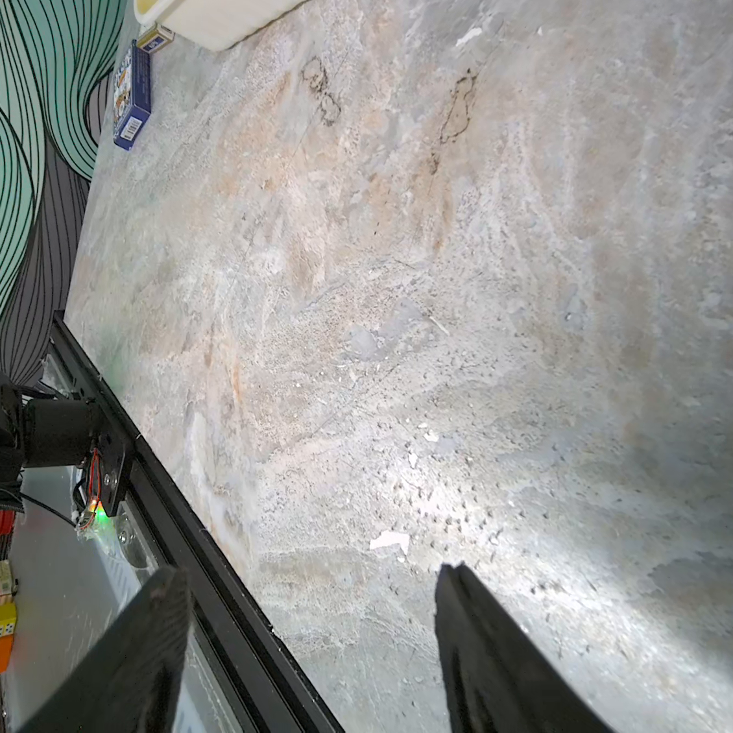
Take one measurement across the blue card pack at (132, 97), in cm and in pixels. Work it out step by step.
True size ~ 11.0 cm
Opposite edges: (131, 148), (135, 41)
Apparent size = sqrt((135 - 131)**2 + (148 - 41)**2) = 107 px
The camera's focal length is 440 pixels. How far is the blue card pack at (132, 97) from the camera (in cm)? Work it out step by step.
Depth = focal length * true size / apparent size = 440 * 11.0 / 107 = 45.2 cm
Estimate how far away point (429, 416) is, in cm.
17.6
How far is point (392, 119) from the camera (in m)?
0.20
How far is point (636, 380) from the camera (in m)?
0.13
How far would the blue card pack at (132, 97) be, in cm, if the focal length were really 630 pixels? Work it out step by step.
Depth = focal length * true size / apparent size = 630 * 11.0 / 107 = 64.8 cm
